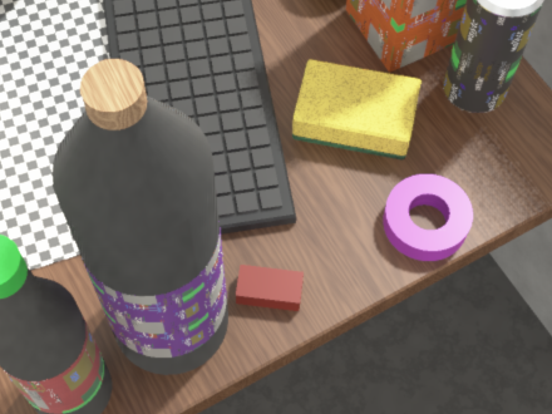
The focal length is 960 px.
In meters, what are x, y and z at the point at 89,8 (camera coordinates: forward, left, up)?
(0.860, 0.167, 0.178)

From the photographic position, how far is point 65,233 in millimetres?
757

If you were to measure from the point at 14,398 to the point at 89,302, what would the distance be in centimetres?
9.0

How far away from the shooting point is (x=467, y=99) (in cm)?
79.5

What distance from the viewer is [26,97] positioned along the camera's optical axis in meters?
0.816

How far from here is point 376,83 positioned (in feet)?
2.585

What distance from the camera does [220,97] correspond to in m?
0.799

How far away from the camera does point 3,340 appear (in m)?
0.548

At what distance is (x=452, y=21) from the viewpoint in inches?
31.93

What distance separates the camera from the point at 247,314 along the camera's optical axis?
2.392 feet

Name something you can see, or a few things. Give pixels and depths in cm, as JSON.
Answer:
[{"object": "keyboard", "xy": [197, 45], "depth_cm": 82.3}, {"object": "block", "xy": [269, 287], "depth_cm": 72.1}]

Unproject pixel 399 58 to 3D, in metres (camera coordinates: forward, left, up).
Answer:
(0.819, -0.104, 0.125)
